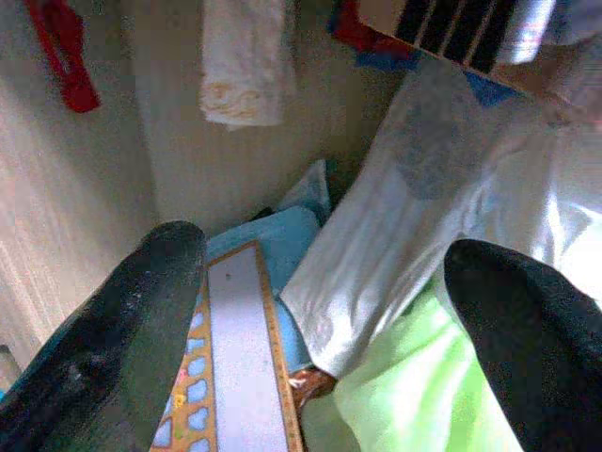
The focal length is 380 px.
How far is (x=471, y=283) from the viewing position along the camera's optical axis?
90 millimetres

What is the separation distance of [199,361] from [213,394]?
0.06 m

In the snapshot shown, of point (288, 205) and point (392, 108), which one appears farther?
point (288, 205)

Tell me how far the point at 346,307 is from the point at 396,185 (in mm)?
166

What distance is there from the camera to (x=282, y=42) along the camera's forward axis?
390 mm

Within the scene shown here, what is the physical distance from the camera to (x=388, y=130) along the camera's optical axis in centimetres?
48.0

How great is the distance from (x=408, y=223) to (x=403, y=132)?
0.11 m

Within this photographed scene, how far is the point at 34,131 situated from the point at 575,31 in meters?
0.41

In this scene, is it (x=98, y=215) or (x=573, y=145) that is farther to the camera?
(x=98, y=215)

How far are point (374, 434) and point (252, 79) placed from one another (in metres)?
0.36

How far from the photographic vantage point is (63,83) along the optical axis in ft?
1.24

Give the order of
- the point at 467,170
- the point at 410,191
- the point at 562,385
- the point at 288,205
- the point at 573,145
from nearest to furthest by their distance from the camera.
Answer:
the point at 562,385 → the point at 573,145 → the point at 467,170 → the point at 410,191 → the point at 288,205

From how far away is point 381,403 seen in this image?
355 mm

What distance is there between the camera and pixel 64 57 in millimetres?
374

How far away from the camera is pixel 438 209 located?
38.9 centimetres

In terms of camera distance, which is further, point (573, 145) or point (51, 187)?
point (51, 187)

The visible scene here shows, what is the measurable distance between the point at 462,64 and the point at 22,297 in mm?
385

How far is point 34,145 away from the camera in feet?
1.13

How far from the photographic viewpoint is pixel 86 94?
1.324 ft

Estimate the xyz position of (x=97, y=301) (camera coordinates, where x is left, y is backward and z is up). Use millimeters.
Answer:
(35, -65, -13)

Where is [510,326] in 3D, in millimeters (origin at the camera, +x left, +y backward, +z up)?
(-40, -75, -20)

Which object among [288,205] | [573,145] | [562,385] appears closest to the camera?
[562,385]

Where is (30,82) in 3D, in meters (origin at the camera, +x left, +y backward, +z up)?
(0.241, -0.336, 0.126)
